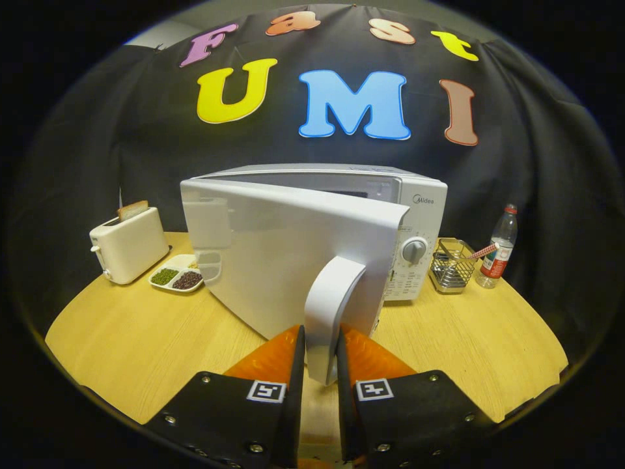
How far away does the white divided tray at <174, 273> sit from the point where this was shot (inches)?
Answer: 16.9 in
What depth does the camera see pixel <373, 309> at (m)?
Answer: 0.122 m
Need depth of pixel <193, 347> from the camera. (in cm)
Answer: 24.0 cm
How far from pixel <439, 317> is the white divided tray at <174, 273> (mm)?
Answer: 570 mm
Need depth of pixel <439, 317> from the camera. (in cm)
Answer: 29.6 cm
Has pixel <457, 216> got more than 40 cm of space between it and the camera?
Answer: yes
